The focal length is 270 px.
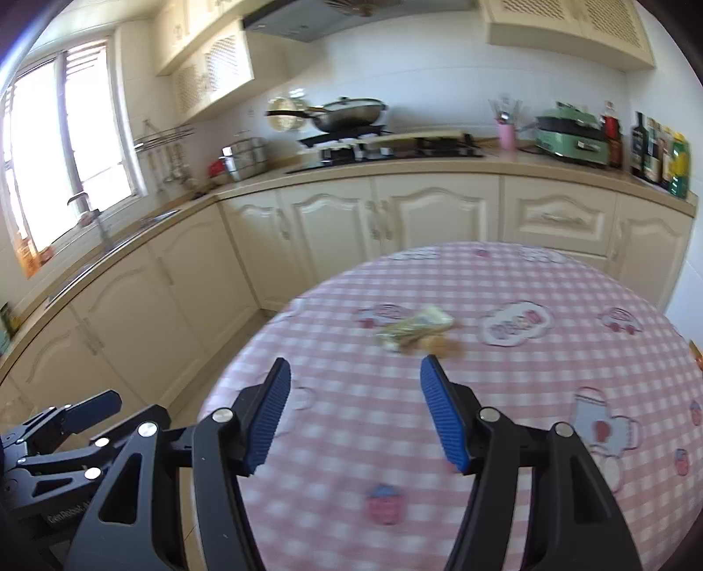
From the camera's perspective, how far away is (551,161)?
633 millimetres

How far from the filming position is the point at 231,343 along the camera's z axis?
1366 millimetres

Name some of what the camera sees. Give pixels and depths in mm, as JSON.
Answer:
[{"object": "pink-checked tablecloth", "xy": [542, 388], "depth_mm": 185}]

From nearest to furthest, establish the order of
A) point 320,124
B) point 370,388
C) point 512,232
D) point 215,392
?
point 370,388, point 215,392, point 512,232, point 320,124

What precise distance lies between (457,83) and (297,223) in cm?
100.9

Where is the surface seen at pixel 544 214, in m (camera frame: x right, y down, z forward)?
(0.571, -0.239, 0.641)

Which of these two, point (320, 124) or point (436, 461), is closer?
point (436, 461)

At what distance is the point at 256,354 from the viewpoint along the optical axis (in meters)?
0.29

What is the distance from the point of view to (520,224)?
0.70 meters

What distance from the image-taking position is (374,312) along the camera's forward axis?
1.048ft

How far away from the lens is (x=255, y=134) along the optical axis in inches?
58.60

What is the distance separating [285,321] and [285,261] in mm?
944

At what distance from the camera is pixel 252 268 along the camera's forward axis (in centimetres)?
136.7

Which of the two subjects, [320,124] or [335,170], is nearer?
[335,170]

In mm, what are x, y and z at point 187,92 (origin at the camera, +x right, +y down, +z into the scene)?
(-1074, -1295, 1120)

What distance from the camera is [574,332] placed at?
219 mm

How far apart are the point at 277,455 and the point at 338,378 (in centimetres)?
9.3

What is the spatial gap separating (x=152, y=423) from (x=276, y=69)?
1.68m
